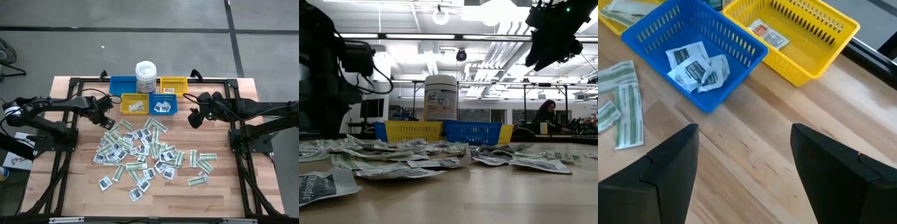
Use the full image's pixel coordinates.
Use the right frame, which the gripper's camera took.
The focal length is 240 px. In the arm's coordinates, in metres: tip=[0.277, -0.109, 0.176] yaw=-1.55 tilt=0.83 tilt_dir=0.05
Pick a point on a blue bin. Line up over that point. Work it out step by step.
Blue bin: pixel (696, 40)
Spot straight below the gripper: (740, 181)
Offset right in the image: about -0.062 m
Offset up in the image: about 0.201 m
Image right, in the arm's axes = (cos(yaw), sin(yaw)) = (cos(-1.55), sin(-1.55)) = (0.021, -1.000)
Image up, in the arm's axes = (-sin(yaw), cos(yaw)) = (1.000, 0.021)
Move = offset right * image right + offset up * image up = -0.062 * (0.021, -1.000) + 0.201 * (1.000, 0.021) = (0.200, 0.066) m
New position = tip + move = (0.277, -0.109) + (0.200, 0.066) = (0.477, -0.043) m
Distance to move = sqrt(0.200^2 + 0.066^2) = 0.211 m
Already lined up (within 0.02 m)? 0.211 >= 0.02, so no
